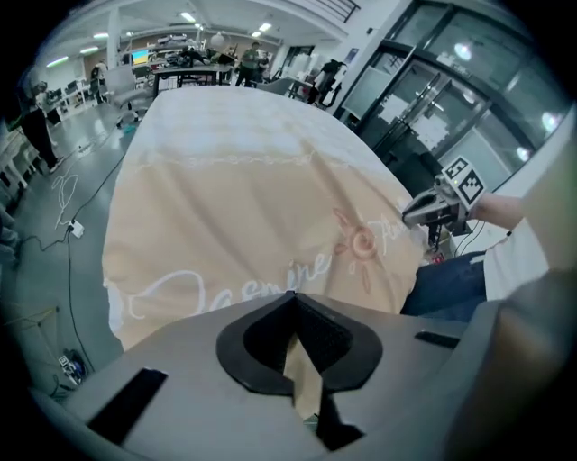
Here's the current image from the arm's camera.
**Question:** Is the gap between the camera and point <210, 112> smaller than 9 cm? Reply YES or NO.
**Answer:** NO.

